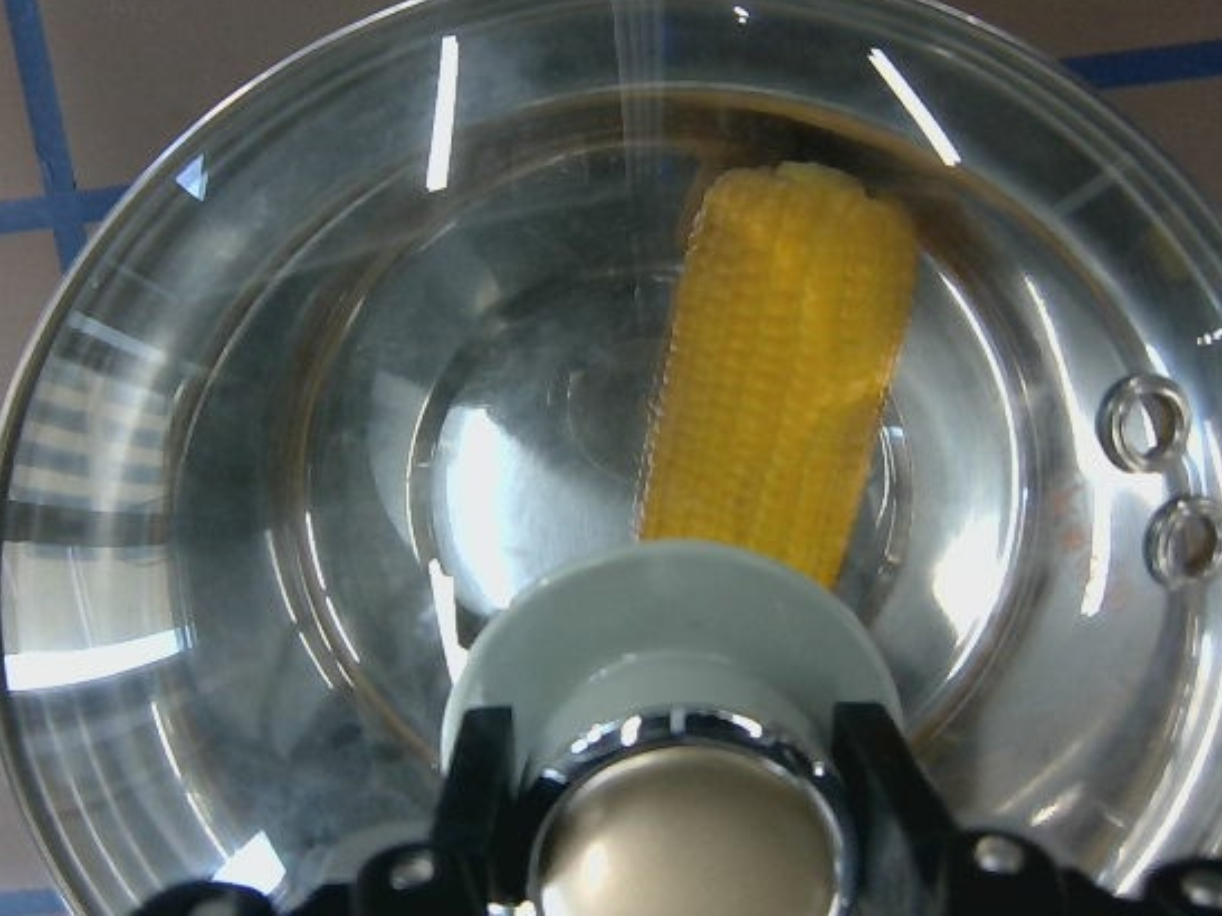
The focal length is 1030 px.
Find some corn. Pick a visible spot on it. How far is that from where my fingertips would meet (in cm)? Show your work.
Where the fingertips would meet: pixel (673, 761), depth ≈ 16.0 cm
Corn: pixel (800, 266), depth ≈ 20.9 cm
Forward = object depth − fingertip depth = 20.9 − 16.0 = 4.9 cm
Right of the fingertips ≈ 2.9 cm
Down from the fingertips ≈ -8.1 cm
Total distance = √(forward² + right² + down²) = √(4.9² + 2.9² + (-8.1)²) = 9.9 cm
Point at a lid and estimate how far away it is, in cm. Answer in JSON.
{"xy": [329, 401], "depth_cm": 24.8}
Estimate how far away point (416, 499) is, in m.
0.279
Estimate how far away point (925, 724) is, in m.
0.264
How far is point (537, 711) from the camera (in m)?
0.149
